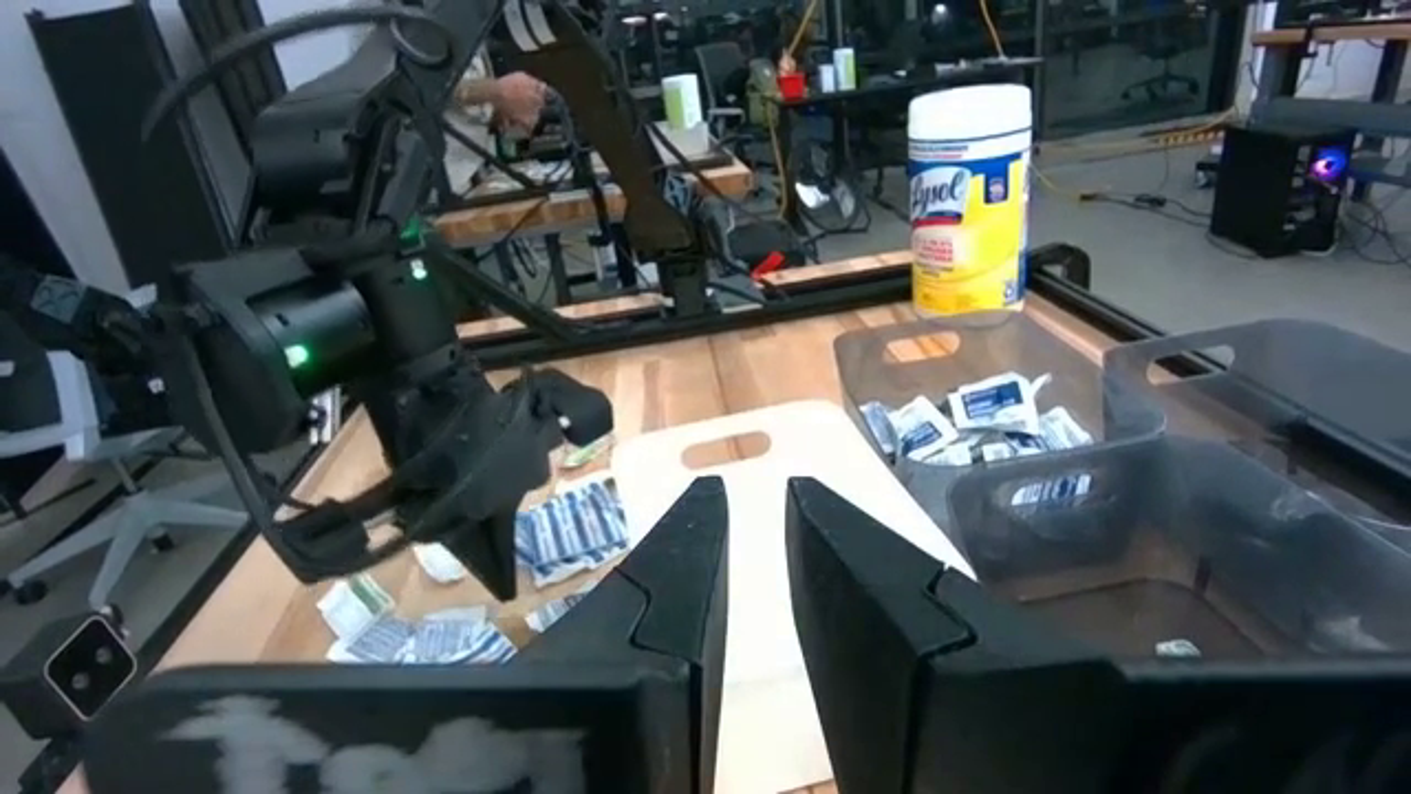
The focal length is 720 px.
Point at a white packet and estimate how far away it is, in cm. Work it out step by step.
Position in the image: (922, 428)
Opposite edges: (897, 443), (944, 414)
Size in the image = sqrt((944 - 897)**2 + (443 - 414)**2) = 55 px
Physical size ~ 3.6 cm
Depth = focal length * physical size / size in the image = 720 * 3.6 / 55 = 47.1 cm
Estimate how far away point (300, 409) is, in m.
0.278
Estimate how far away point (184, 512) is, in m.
2.194
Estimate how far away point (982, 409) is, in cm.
46.4
